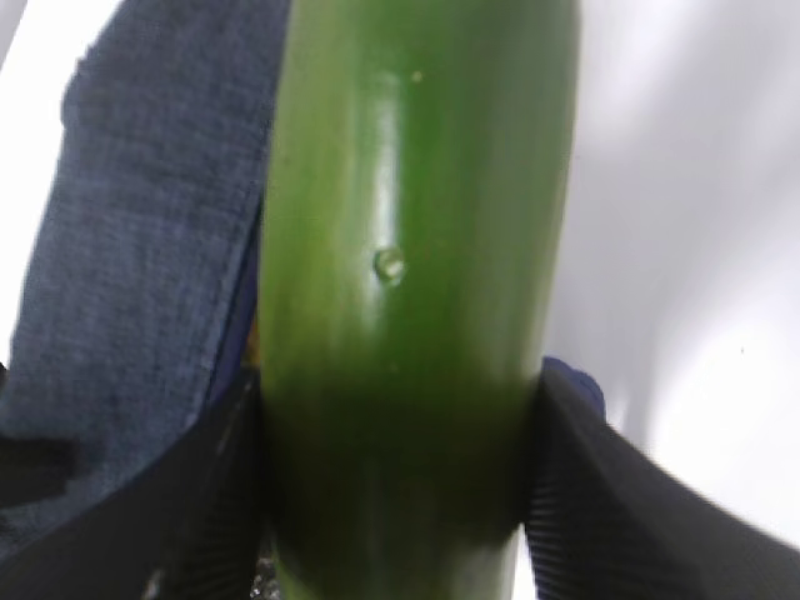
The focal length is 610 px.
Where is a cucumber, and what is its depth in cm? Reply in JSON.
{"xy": [423, 138], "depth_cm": 8.3}
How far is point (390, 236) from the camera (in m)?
0.085
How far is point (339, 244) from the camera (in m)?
0.087
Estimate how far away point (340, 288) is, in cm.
8.7
